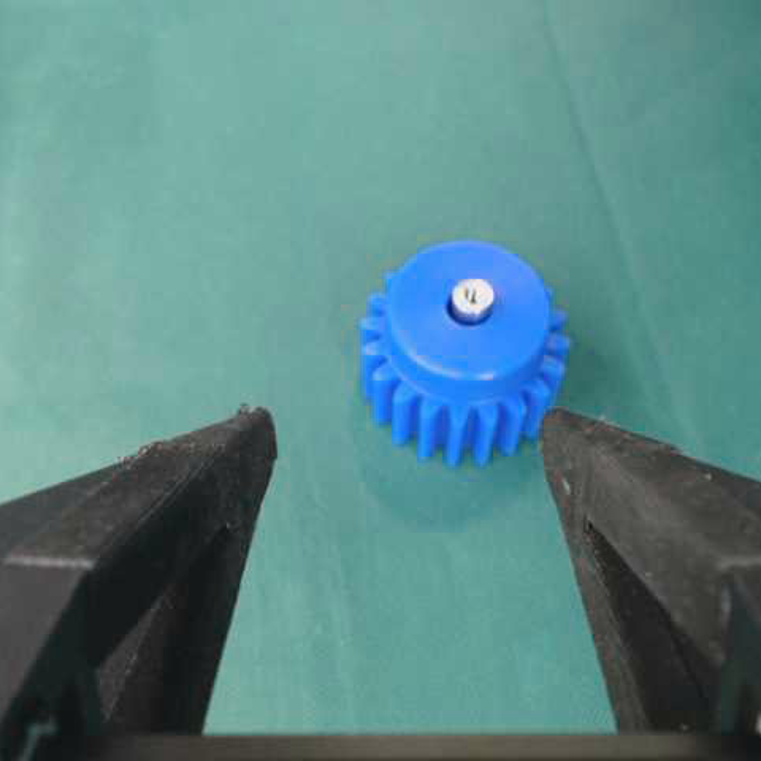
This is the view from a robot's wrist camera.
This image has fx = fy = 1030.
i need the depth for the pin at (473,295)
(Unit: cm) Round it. 30 centimetres
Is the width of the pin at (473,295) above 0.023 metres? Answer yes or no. No
